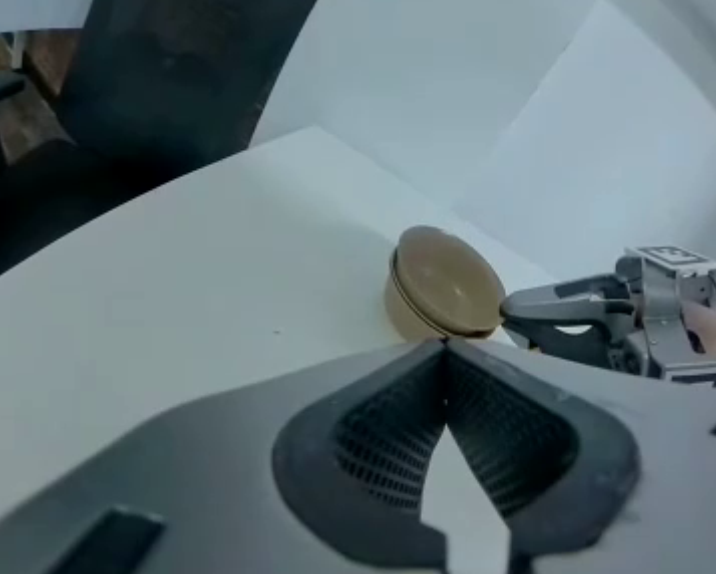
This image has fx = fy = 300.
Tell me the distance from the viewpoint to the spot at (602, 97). About 16.4 inches.
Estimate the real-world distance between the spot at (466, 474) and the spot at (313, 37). About 24.5 inches.
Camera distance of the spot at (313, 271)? About 11.3 inches.
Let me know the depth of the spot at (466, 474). About 8.4 inches.
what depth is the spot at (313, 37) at About 16.4 inches.
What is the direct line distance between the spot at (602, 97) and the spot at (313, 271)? About 26.7 inches.
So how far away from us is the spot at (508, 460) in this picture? About 3.3 inches.
